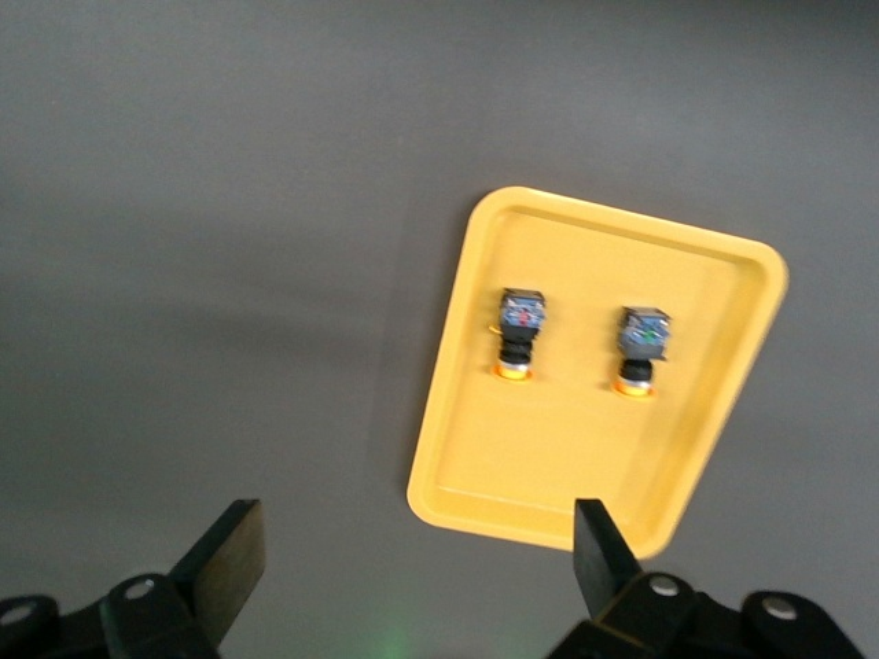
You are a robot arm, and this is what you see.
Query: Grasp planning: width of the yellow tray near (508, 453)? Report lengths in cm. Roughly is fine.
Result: That'd be about 27 cm.
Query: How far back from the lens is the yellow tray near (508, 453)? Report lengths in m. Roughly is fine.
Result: About 0.53 m from the camera.
